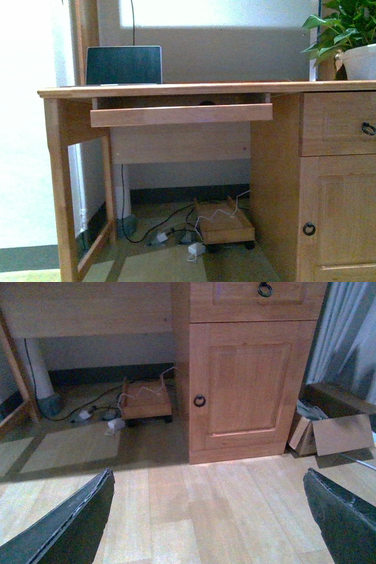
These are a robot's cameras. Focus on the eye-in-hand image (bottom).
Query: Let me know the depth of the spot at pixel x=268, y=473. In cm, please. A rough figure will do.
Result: 90 centimetres.
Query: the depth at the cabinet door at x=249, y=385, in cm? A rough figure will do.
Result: 81 centimetres.
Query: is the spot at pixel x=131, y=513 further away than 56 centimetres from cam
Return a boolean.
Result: True
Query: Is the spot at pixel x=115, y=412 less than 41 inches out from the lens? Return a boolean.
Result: False
